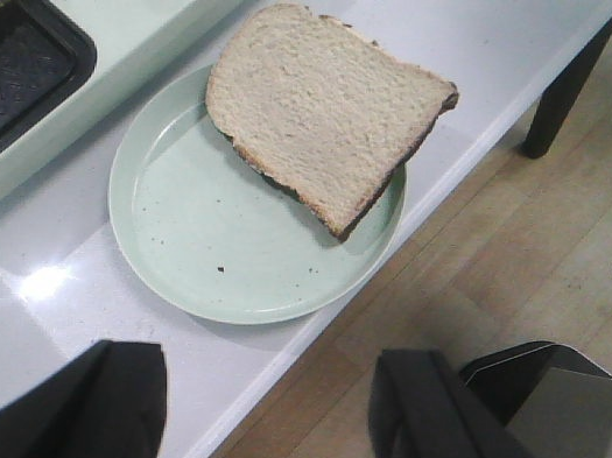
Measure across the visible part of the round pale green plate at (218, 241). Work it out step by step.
Physical size ≈ 17.7 cm
Edge pixels: (118, 148), (363, 276)
Apparent size = √((363 − 118)² + (276 − 148)²) = 276 px
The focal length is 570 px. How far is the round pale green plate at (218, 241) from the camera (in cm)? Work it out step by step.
Distance from the camera = focal length × physical size ÷ apparent size = 570 × 17.7 ÷ 276 = 36.6 cm
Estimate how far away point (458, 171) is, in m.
0.363
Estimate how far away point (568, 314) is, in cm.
102.5
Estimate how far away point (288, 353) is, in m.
0.338
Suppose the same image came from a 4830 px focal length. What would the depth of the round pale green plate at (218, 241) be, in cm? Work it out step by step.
Distance from the camera = focal length × physical size ÷ apparent size = 4830 × 17.7 ÷ 276 = 309.8 cm
